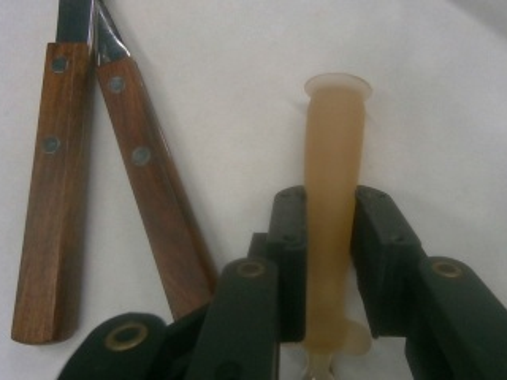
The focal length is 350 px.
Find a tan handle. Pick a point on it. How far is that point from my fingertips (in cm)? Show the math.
Where the fingertips would meet: pixel (326, 210), depth ≈ 11.2 cm
Tan handle: pixel (48, 282), depth ≈ 10.3 cm
Ahead = object depth - fingertip depth = 10.3 - 11.2 = -0.9 cm
Right of the fingertips ≈ -8.5 cm
Down from the fingertips ≈ 2.1 cm
Total distance = sqrt(ahead^2 + right^2 + down^2) = sqrt((-0.9)^2 + (-8.5)^2 + 2.1^2) = 8.8 cm
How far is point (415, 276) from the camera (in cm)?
6.7
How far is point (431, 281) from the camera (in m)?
0.064
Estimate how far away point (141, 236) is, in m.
0.115
